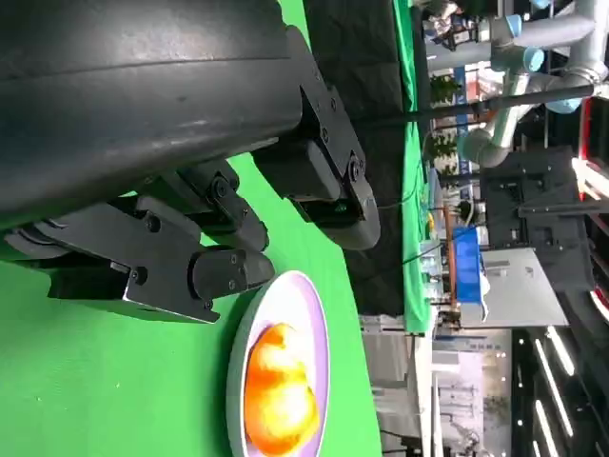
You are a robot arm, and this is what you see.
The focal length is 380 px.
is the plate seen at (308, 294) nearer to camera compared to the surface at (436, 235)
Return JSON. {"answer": true}
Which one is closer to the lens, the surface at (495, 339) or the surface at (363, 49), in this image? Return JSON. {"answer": "surface at (363, 49)"}
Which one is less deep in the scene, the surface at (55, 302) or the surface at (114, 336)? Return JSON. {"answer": "surface at (55, 302)"}
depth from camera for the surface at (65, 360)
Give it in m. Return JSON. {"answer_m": 0.163}
